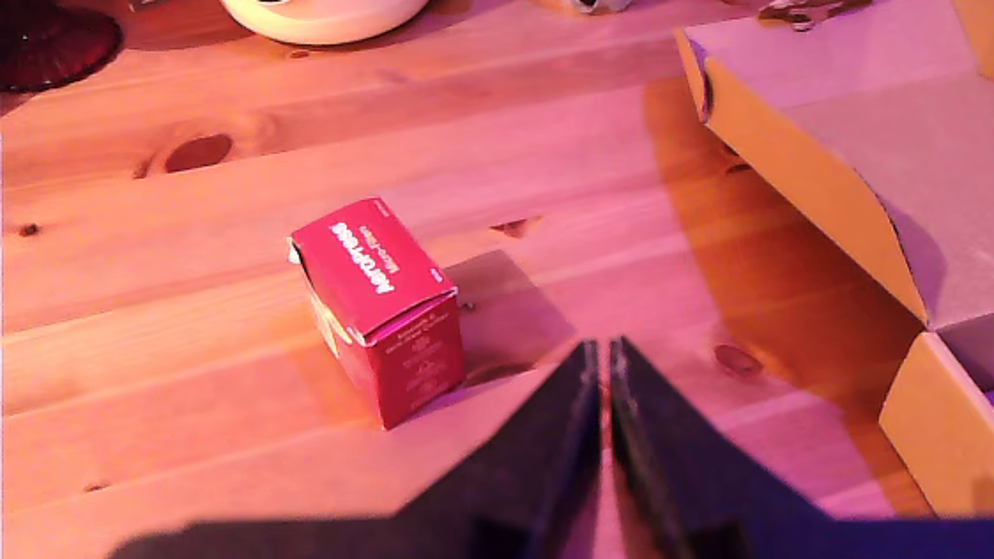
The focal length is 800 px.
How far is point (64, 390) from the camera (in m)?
0.349
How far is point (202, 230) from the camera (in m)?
0.417
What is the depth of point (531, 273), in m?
0.400
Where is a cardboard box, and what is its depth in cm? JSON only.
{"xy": [386, 312], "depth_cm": 29.6}
